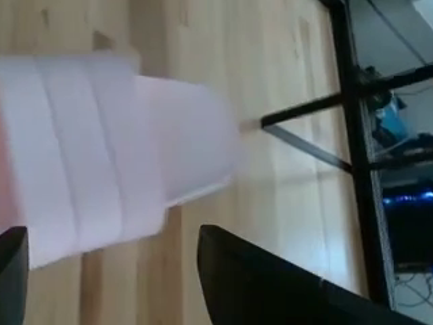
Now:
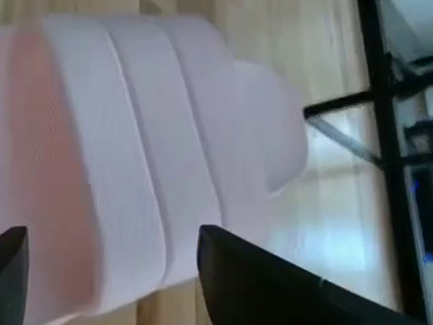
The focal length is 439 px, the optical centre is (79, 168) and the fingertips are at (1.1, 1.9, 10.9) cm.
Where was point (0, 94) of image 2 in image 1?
out of view
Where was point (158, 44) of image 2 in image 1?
[76, 77]
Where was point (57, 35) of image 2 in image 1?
[2, 75]
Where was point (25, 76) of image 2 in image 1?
out of view
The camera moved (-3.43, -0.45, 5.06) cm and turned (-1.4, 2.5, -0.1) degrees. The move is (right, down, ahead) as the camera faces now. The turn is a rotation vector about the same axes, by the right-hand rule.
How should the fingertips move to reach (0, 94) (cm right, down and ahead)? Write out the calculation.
Match in image 1: out of view, so can't triangulate
Depth: about 13.0 cm
Right of the camera = (x - centre x) * depth / focal length = (0 - 79) * 13.0 / 439 = -2.3 cm
Down from the camera = (y - centre y) * depth / focal length = (94 - 168) * 13.0 / 439 = -2.2 cm
Offset = (right, down, depth) - fingertips = (-2.3, -2.2, 13.0) - (1.1, 1.9, 10.9) = (-3.4, -4.1, 2.1) cm
Between the fingers? no
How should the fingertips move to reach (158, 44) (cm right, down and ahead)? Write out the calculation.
Match in image 1: (76, 77)
Lens distortion: small
With the camera's turn undone = (76, 77) rotated by (1.4, -2.5, 0.1) degrees = (57, 66)
Shift in x = 57 - 158 = -101 px
Pixels from centre = 57 - 79 = -22 px
Depth = (focal length * move right - pixels from centre * move ahead) / shift = (439 * (-3.43) - (-22) * 5.06) / (-101) = (-1505.77 - (-111.32)) / (-101) = -1394.45 / (-101) = 13.8 cm
Right of the camera = (x - centre x) * depth / focal length = (158 - 79) * 13.8 / 439 = 2.5 cm
Down from the camera = (y - centre y) * depth / focal length = (44 - 168) * 13.8 / 439 = -3.9 cm
Offset = (right, down, depth) - fingertips = (2.5, -3.9, 13.8) - (1.1, 1.9, 10.9) = (1.4, -5.8, 2.9) cm
Between the fingers? no
